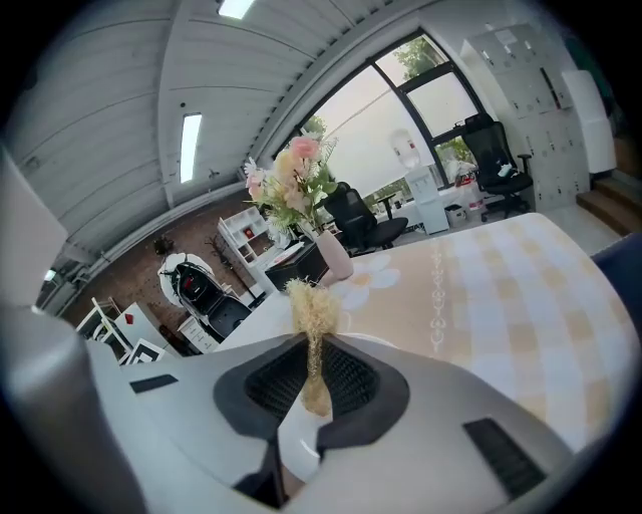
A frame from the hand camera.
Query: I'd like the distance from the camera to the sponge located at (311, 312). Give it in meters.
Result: Close to 0.10 m.
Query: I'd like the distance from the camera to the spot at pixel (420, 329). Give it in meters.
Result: Close to 0.15 m.
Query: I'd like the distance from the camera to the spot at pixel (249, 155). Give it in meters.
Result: Close to 2.69 m.
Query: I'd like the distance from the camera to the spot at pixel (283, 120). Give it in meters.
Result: Close to 2.03 m.
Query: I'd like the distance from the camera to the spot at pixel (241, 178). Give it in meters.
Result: Close to 3.06 m.
